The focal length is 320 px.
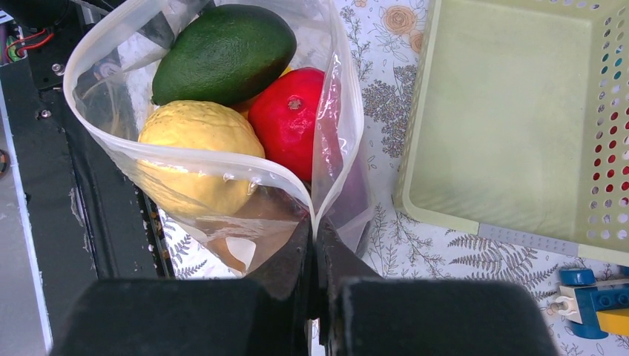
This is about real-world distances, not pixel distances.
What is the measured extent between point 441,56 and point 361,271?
1.182 ft

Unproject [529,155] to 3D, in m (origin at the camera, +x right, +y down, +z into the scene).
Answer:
(0.233, -0.029, 0.349)

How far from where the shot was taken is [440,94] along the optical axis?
0.363 m

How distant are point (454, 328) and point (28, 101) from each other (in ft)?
1.655

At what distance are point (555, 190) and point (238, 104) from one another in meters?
0.341

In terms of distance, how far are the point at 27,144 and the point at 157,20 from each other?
308 mm

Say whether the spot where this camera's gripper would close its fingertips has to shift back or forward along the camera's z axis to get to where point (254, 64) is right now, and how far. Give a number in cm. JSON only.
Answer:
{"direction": "forward", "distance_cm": 4.1}

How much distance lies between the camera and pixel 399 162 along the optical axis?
1.161 feet

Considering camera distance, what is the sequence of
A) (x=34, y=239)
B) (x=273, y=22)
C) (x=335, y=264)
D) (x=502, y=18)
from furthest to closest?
(x=502, y=18) → (x=34, y=239) → (x=273, y=22) → (x=335, y=264)

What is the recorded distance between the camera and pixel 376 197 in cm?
34.7

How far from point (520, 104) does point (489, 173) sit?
0.089 metres

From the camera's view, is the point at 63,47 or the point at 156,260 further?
the point at 63,47

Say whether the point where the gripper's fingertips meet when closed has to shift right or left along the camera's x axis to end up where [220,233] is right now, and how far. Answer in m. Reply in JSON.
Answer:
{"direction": "left", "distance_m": 0.056}

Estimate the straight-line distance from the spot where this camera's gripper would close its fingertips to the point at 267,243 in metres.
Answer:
0.050

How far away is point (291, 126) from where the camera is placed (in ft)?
0.608

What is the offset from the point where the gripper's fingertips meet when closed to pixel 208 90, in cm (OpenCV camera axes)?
(-6.5, -7.3, 4.2)

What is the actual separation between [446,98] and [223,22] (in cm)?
26.7

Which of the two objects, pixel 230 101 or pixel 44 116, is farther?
pixel 44 116

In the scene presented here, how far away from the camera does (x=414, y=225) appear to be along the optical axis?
1.119ft

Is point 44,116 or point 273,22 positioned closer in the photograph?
point 273,22

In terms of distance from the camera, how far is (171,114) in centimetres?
16.8

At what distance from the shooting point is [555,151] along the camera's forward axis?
349 mm

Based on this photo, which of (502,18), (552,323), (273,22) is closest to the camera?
(273,22)

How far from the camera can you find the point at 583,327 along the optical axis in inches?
11.63

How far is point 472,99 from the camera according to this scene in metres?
0.361

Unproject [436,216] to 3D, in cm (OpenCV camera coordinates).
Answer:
(9.7, 2.8, 26.1)

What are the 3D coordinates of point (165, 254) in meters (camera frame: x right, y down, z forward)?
(-0.164, 0.079, 0.345)
